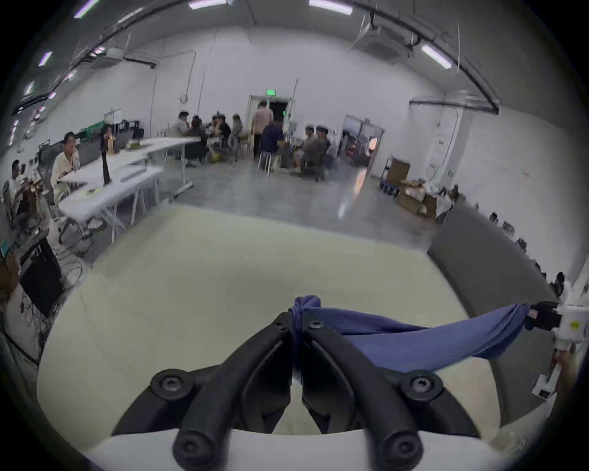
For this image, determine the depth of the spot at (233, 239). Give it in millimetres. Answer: roughly 785 millimetres
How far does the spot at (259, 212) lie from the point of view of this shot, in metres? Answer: roughly 2.058 metres
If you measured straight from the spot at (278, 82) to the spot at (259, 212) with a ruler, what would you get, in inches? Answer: roughly 218.3 inches
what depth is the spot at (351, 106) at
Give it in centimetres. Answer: roughly 490.8 centimetres
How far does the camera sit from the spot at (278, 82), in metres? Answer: roughly 4.458 metres
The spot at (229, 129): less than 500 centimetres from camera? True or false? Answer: true
